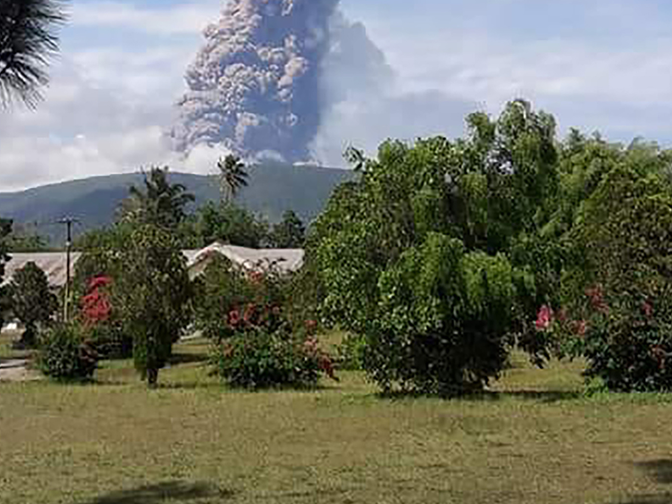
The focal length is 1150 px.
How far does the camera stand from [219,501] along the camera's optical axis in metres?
10.1

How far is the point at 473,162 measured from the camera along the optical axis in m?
19.7

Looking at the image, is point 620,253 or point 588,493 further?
point 620,253

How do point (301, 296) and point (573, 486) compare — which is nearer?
point (573, 486)

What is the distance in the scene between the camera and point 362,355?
767 inches

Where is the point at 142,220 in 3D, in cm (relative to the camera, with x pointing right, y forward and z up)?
(-1119, 6685, 184)

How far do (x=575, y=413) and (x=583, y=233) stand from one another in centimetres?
1719

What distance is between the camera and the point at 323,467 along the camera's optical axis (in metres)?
11.9

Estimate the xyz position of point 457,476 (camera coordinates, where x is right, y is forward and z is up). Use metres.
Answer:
(1.17, 11.13, -2.15)

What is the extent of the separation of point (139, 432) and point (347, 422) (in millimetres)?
2802

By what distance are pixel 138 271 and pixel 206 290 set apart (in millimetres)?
2313

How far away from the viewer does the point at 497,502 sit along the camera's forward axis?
977 centimetres

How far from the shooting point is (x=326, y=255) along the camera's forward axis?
19.9 m

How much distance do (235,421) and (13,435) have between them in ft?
9.87

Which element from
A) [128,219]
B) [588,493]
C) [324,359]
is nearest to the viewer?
[588,493]

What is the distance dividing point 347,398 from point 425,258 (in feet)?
9.26

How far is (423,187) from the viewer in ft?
63.6

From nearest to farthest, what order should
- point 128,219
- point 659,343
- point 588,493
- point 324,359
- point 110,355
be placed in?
point 588,493
point 659,343
point 324,359
point 110,355
point 128,219

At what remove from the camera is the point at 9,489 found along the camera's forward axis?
1113cm

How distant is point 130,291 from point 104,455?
10.3 m

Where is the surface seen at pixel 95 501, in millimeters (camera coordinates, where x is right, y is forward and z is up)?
(-2125, 10288, -2202)

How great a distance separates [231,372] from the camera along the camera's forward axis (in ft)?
74.0

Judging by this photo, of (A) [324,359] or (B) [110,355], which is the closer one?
(A) [324,359]
